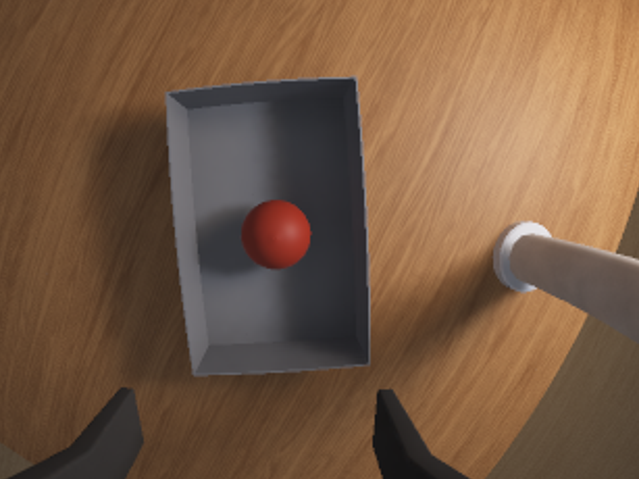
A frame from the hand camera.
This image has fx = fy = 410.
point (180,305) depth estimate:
18 inches
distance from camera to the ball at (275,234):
15 inches
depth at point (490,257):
19 inches
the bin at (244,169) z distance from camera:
18 inches
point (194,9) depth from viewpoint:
17 inches
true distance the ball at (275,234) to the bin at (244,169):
4 inches
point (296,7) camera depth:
17 inches
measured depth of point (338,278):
19 inches
